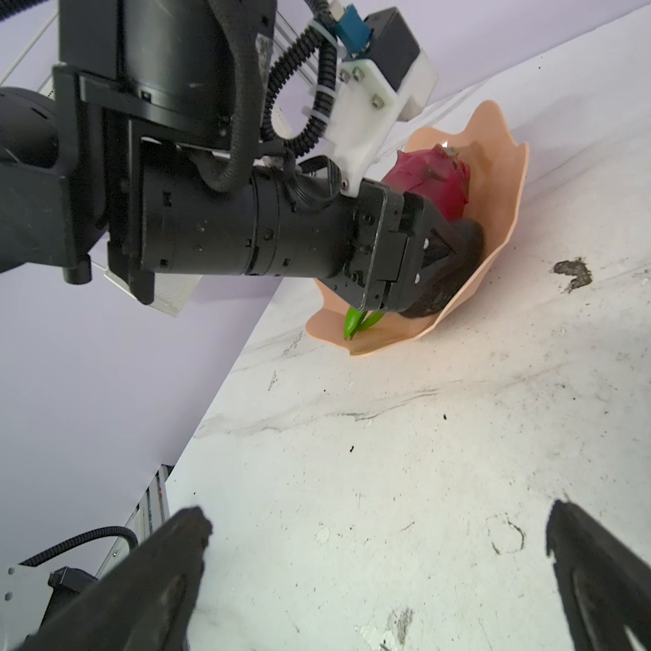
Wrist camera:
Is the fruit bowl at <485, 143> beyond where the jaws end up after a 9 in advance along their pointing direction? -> Yes.
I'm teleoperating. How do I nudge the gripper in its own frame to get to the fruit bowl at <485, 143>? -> The hand-frame displacement from the fingertips to the fruit bowl at <485, 143> is 101 mm to the right, 73 mm up and 306 mm forward.
